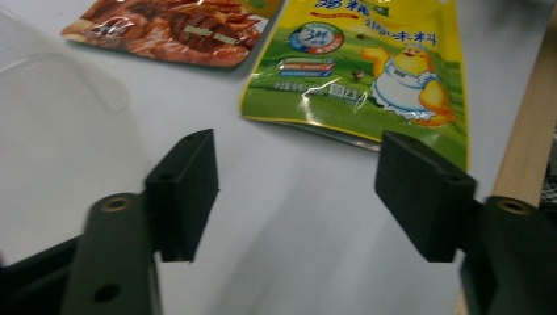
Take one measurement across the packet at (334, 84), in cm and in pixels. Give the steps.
Real size ≈ 15.5 cm
Endpoints: (247, 84), (463, 84)
Size in pixels = 463 − 247 = 216 px
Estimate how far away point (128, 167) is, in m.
0.168
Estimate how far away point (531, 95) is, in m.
0.228
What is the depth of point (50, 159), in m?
0.171
